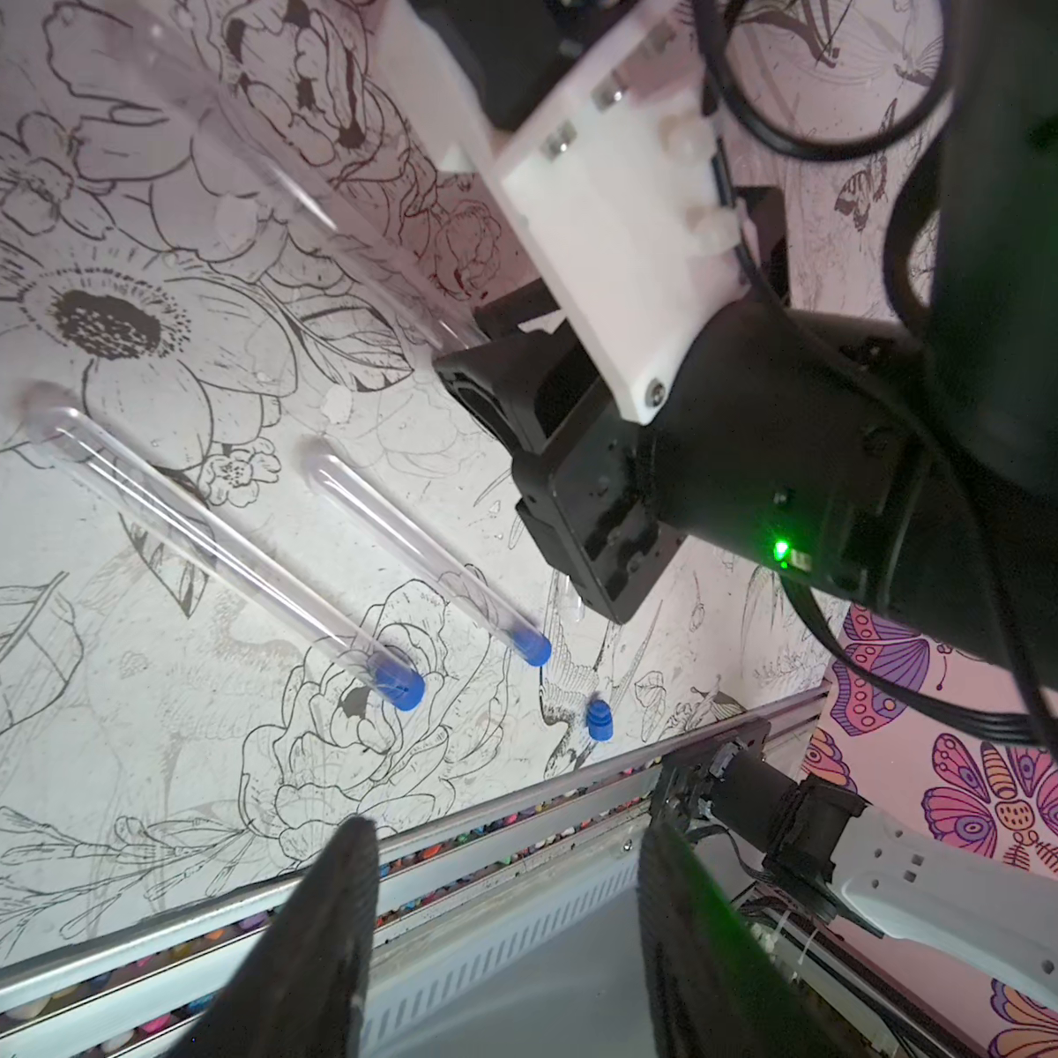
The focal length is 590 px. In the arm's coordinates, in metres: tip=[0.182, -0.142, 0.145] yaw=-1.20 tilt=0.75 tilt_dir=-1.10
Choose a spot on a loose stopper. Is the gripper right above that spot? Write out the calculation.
Loose stopper: at (598, 718)
Going straight down, the gripper lands at: (514, 853)
Error right in the picture: about 0.187 m
Error up in the picture: about -0.165 m, after correcting for the viewing angle (in raw pixels, the point is above the landing spot)
Picture right, in the arm's axes = (cos(yaw), sin(yaw)) = (cos(-1.20), sin(-1.20)) = (0.362, -0.932)
Picture up, in the arm's axes = (-sin(yaw), cos(yaw)) = (0.932, 0.362)
Move = error right * picture right + error up * picture up = 0.187 * (0.362, -0.932) + (-0.165) * (0.932, 0.362) = (-0.086, -0.234) m
Target = tip + move = (0.182, -0.142) + (-0.086, -0.234) = (0.096, -0.376) m
Length of the move = sqrt((-0.086)^2 + (-0.234)^2) = 0.249 m
Lined up (within 0.02 m)? 0.249 >= 0.02, so no
